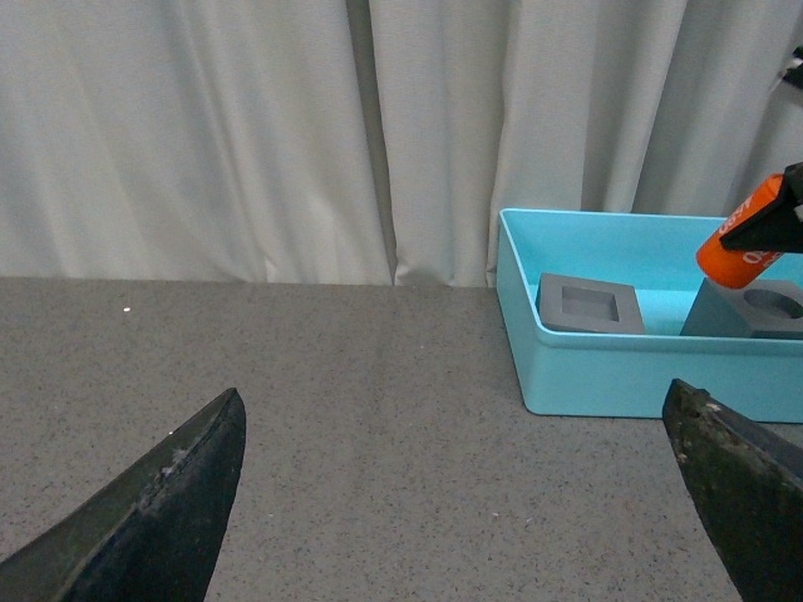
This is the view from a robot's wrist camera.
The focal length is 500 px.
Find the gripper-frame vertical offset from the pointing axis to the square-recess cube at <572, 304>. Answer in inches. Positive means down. 6.8
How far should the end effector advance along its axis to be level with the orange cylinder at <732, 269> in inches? 11.2
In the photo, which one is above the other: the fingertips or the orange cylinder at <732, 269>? the orange cylinder at <732, 269>
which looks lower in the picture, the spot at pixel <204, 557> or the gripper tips the spot at pixel <204, 557>
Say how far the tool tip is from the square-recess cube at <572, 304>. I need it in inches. 16.4
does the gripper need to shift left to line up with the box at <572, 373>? no
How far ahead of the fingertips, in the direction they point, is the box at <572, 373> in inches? 10.2
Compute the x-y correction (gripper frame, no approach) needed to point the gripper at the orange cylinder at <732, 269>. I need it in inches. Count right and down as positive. (10.2, 4.2)
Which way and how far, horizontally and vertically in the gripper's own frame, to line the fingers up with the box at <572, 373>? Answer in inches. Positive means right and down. (5.3, 7.5)
